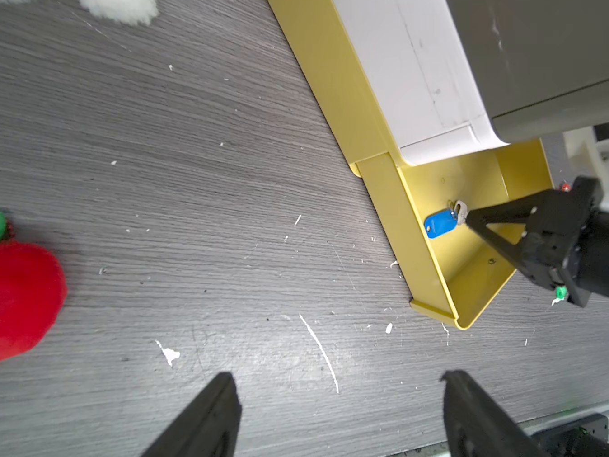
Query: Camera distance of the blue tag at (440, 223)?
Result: 32.9 centimetres
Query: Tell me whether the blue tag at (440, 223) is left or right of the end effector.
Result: right
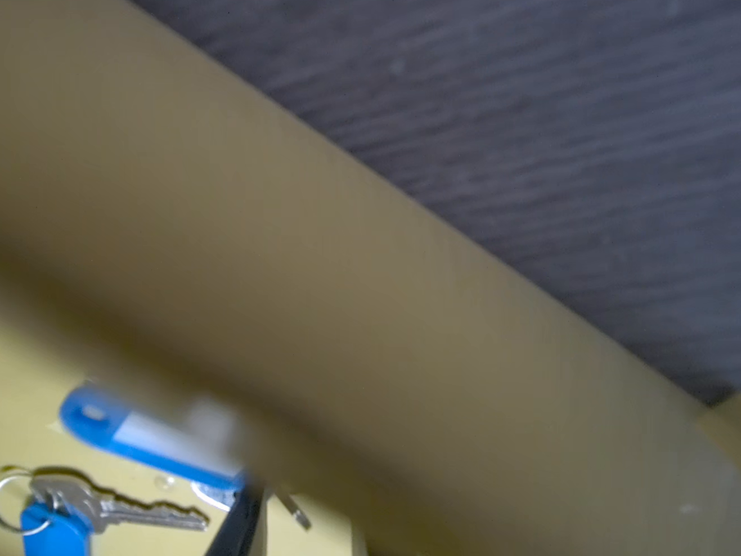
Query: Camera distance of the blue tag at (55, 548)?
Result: 12.2 centimetres
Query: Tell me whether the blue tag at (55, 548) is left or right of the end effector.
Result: left
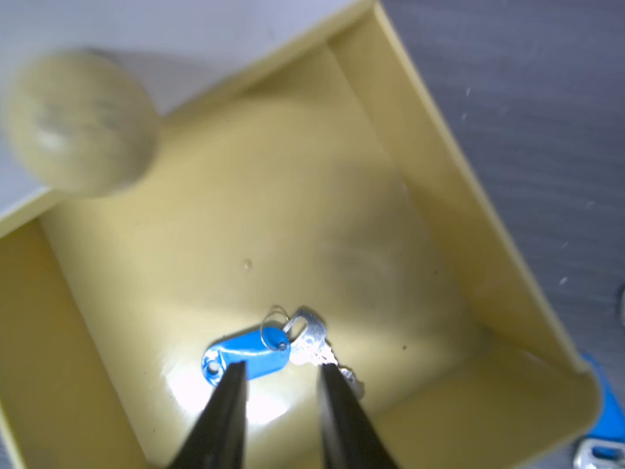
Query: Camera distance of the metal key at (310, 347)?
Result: 15.4 centimetres
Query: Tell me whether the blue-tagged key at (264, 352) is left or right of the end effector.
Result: left
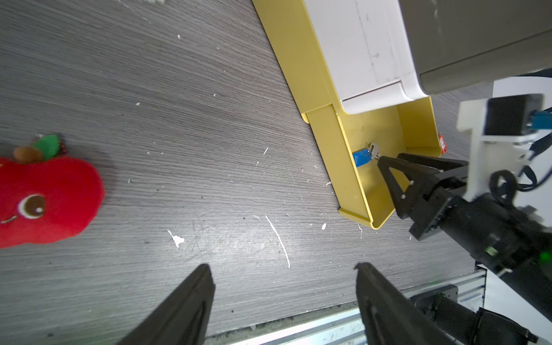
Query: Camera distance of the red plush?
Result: 12.8 centimetres
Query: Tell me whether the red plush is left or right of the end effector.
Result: left
